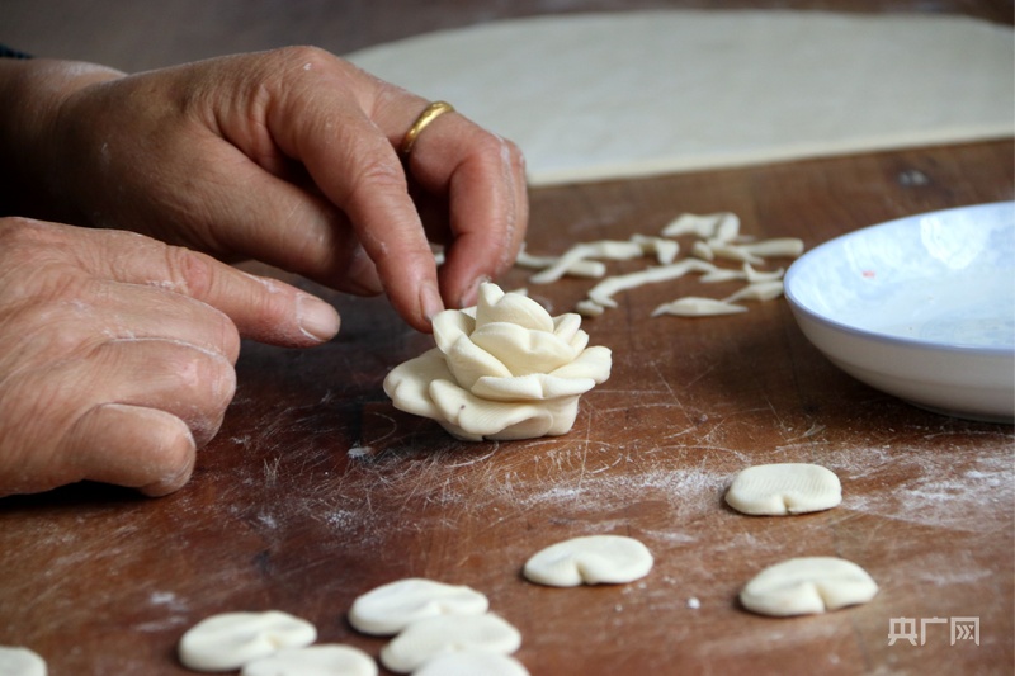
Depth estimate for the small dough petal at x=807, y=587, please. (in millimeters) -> 517 millimetres
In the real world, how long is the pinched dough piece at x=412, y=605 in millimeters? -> 41 millimetres
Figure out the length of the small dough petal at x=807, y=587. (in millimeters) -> 39 millimetres
